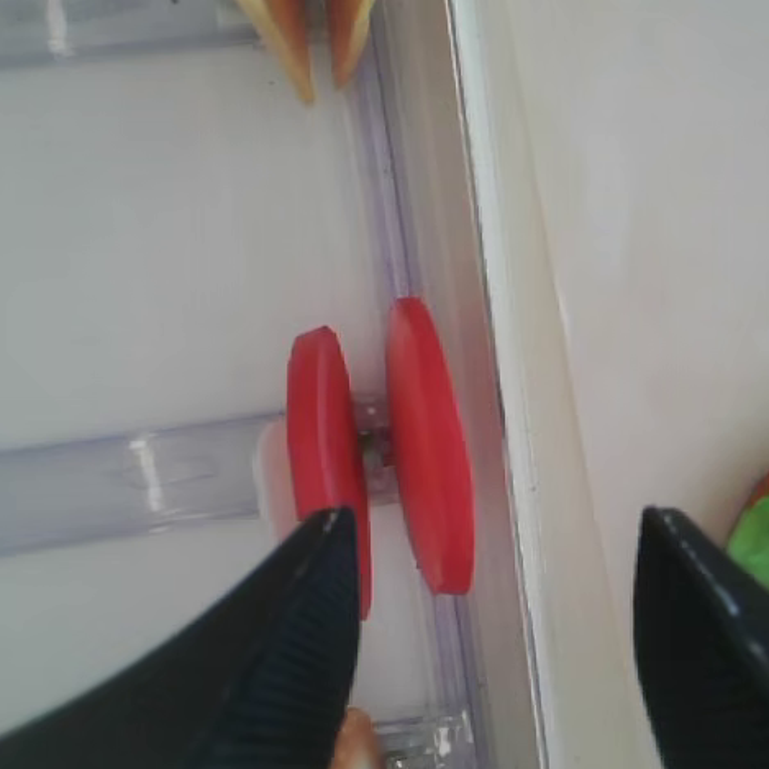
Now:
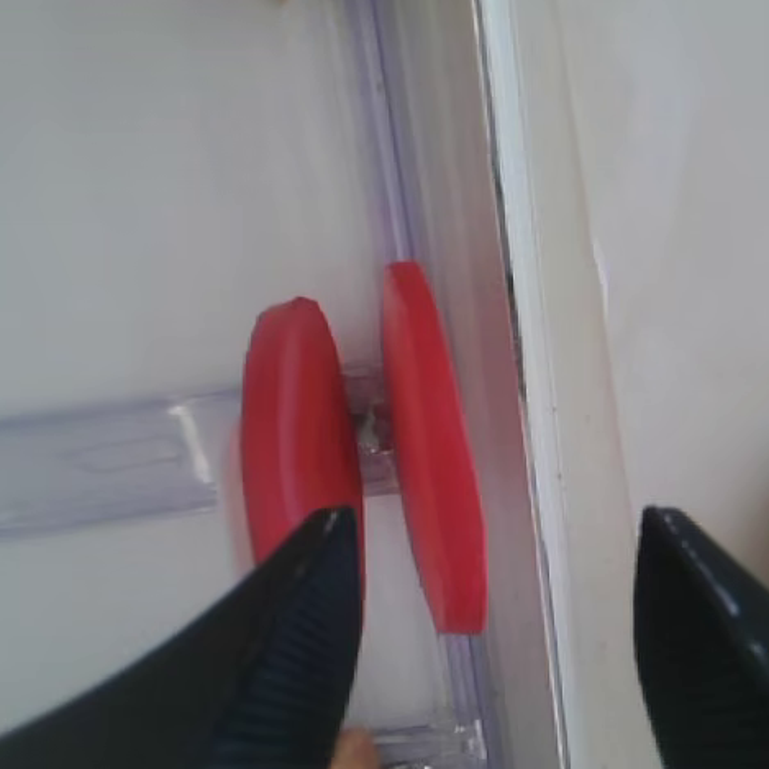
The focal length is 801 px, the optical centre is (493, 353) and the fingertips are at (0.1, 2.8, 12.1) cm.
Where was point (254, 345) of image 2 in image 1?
[294, 362]
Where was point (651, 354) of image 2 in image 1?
[606, 382]
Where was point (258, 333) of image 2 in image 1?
[296, 353]
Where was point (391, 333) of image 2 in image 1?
[396, 360]
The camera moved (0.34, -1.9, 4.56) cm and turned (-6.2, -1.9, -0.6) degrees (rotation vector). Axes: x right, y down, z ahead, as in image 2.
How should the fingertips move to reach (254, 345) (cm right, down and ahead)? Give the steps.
In image 1: (294, 362)
Lens distortion: small
With the camera's turn undone = (294, 362) rotated by (6.2, 1.9, 0.6) degrees = (321, 273)
Disparity in y = 273 - 345 = -72 px
Pixels from centre = 273 - 353 = -80 px
Depth = (focal length * move down - pixels from centre * move ahead) / disparity = (801 * (-1.9) - (-80) * 4.56) / (-72) = (-1521.9 - (-364.8)) / (-72) = -1157.1 / (-72) = 16.1 cm
Right of the camera = (x - centre x) * depth / focal length = (254 - 493) * 16.1 / 801 = -4.8 cm
Down from the camera = (y - centre y) * depth / focal length = (345 - 353) * 16.1 / 801 = -0.2 cm
Offset = (right, down, depth) - fingertips = (-4.8, -0.2, 16.1) - (0.1, 2.8, 12.1) = (-4.9, -3.0, 4.0) cm
Between the fingers? no
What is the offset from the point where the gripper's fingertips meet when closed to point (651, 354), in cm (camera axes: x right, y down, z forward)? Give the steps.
In image 1: (606, 382)
Lens distortion: small
With the camera's turn undone = (606, 382) rotated by (6.2, 1.9, 0.6) degrees = (634, 296)
Disparity in y = 296 - 354 = -58 px
Pixels from centre = 296 - 353 = -57 px
Depth = (focal length * move down - pixels from centre * move ahead) / disparity = (801 * (-1.9) - (-57) * 4.56) / (-58) = (-1521.9 - (-259.92)) / (-58) = -1261.98 / (-58) = 21.8 cm
Right of the camera = (x - centre x) * depth / focal length = (651 - 493) * 21.8 / 801 = 4.3 cm
Down from the camera = (y - centre y) * depth / focal length = (354 - 353) * 21.8 / 801 = 0.0 cm
Offset = (right, down, depth) - fingertips = (4.3, 0.0, 21.8) - (0.1, 2.8, 12.1) = (4.2, -2.8, 9.7) cm
Between the fingers? no
